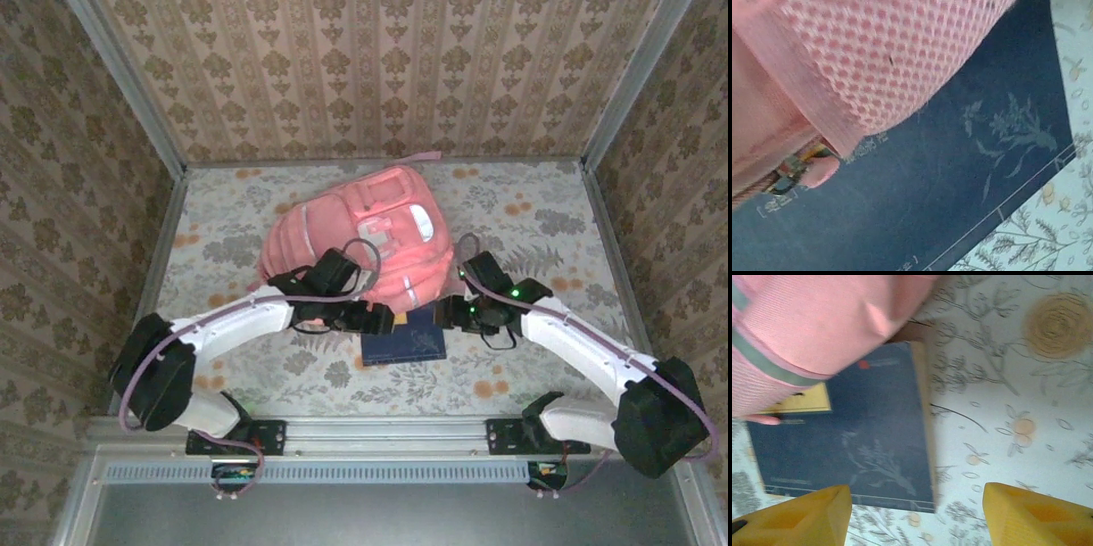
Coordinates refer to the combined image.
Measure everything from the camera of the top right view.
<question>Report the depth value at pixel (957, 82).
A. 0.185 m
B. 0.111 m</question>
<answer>A.</answer>
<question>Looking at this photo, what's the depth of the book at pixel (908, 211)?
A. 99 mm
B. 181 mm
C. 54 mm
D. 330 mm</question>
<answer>B.</answer>
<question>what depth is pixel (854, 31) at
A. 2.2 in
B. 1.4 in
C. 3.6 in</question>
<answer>C.</answer>
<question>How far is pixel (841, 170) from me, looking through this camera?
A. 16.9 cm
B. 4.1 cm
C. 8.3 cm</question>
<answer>A.</answer>
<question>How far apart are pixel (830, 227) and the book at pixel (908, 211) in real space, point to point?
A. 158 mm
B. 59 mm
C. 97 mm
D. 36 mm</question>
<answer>D.</answer>
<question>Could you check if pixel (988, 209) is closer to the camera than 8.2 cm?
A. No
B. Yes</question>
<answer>A.</answer>
